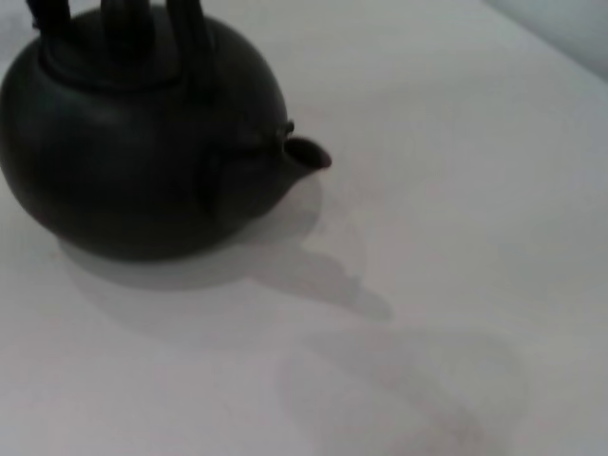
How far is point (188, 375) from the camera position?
236 mm

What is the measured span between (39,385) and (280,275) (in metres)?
0.111

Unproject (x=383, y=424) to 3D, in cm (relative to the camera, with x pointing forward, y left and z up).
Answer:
(22.4, -2.8, -7.5)

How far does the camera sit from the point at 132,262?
27.8 centimetres

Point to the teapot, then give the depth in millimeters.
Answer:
(132, 152), 224 millimeters

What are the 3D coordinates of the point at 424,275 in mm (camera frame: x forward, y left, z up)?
(277, -55, -22)

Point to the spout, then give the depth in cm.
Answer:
(306, 156), 19.8 cm

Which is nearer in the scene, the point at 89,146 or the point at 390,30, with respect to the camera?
the point at 89,146

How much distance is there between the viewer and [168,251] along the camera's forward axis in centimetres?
25.5

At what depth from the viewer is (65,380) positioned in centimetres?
23.3

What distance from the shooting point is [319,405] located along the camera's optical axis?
229 mm

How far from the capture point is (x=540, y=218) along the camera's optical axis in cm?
30.8

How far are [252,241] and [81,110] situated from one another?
0.102 meters

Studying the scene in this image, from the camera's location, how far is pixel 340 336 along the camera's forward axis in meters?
0.251

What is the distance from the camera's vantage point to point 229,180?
22.7cm

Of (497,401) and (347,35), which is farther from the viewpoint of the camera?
(347,35)

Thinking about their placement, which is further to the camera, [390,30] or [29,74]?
[390,30]

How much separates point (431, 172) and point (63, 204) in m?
0.197

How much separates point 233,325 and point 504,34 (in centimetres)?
33.3

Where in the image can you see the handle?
[189, 28]
